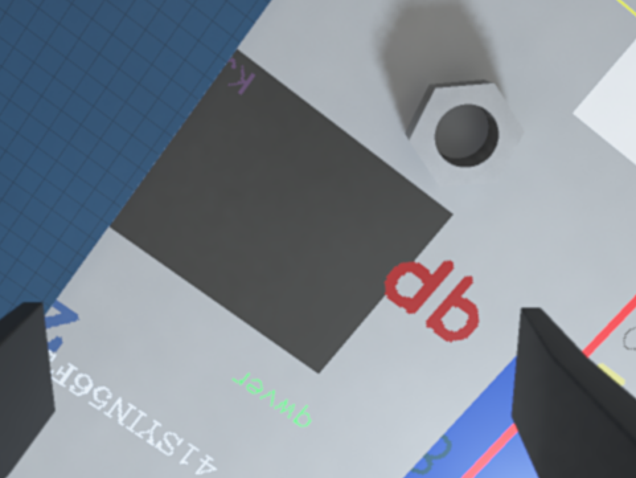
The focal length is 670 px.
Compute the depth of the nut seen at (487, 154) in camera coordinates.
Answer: 21.9 cm.
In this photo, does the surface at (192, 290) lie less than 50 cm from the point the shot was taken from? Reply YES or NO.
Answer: YES.
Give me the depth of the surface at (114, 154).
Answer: 23.5 cm.
